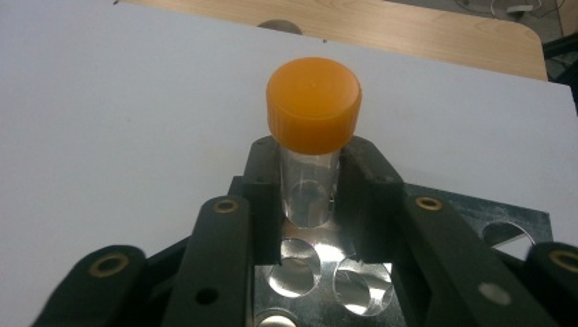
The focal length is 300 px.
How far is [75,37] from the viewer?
0.256 meters

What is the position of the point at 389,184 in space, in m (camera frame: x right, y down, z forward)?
(0.026, 0.005, 0.075)

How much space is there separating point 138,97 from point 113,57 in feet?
0.172

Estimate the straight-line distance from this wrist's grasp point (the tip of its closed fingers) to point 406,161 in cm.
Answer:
11.4

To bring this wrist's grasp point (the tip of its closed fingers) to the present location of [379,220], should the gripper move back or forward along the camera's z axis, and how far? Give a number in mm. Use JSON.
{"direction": "back", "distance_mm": 34}

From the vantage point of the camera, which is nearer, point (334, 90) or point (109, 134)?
point (334, 90)

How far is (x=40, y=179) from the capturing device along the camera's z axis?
0.193m

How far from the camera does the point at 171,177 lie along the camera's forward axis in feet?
0.637

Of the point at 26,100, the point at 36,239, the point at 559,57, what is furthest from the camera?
the point at 559,57

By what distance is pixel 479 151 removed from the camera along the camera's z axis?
204 millimetres

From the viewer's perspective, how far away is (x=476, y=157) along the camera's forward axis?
0.662 ft

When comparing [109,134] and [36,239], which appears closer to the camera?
[36,239]

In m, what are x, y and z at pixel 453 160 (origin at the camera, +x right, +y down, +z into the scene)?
(0.113, -0.003, 0.201)

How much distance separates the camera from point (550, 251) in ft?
0.198

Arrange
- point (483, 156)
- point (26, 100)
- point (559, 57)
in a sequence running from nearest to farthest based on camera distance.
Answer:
point (483, 156)
point (26, 100)
point (559, 57)

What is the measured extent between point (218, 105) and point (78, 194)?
109 mm

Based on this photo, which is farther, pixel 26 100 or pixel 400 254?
pixel 26 100

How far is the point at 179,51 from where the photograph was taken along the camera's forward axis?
249mm

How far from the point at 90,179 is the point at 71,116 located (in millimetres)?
59

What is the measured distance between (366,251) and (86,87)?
0.811 feet

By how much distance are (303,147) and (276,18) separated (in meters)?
0.278

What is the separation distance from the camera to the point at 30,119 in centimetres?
21.5

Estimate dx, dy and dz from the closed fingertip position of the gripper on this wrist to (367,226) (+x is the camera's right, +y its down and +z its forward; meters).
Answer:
(0.012, 0.008, -0.033)

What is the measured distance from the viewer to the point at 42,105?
221 millimetres

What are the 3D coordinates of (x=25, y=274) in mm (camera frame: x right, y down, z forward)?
(-148, 62, 165)

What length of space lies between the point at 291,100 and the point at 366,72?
0.199 meters

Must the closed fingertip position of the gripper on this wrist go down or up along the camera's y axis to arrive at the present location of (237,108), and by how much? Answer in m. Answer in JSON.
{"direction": "up", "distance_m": 0.050}
